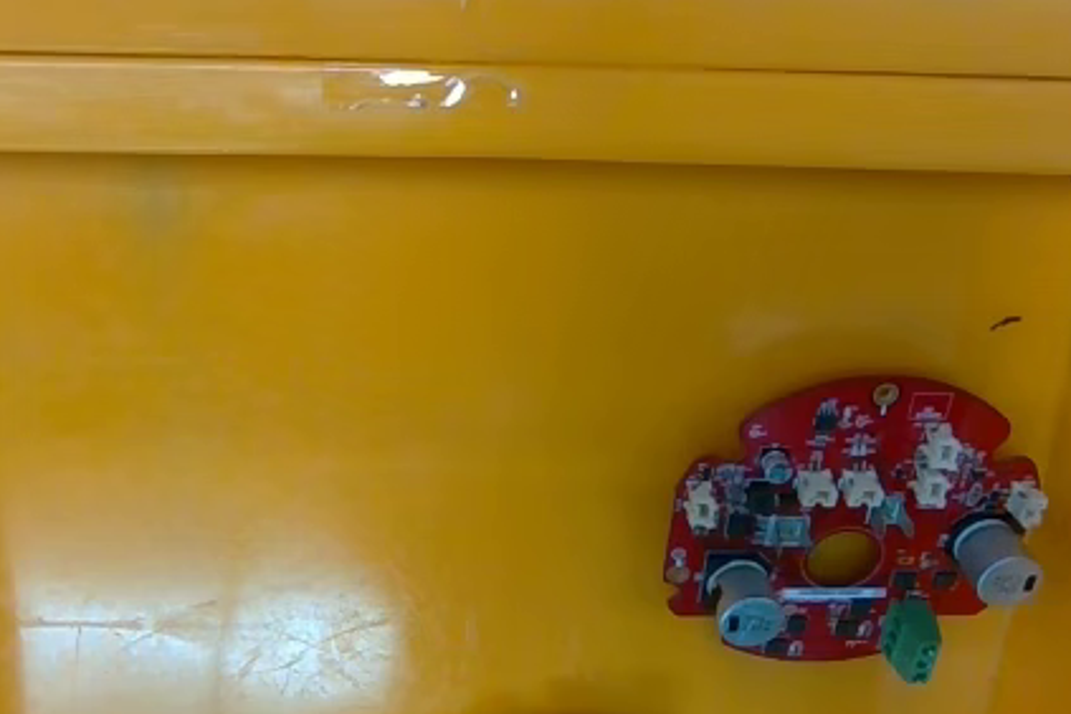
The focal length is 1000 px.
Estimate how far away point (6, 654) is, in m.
0.27
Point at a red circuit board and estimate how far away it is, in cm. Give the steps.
Location: (755, 500)
Edges: (671, 586), (994, 461)
Span in the image = sqrt((994 - 671)^2 + (586 - 461)^2) = 346 px
Actual span ≈ 8.5 cm
Distance from the camera = focal length * actual span / span in the image = 1000 * 8.5 / 346 = 24.6 cm
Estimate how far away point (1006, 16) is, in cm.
15.5
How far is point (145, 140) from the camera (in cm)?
16.1
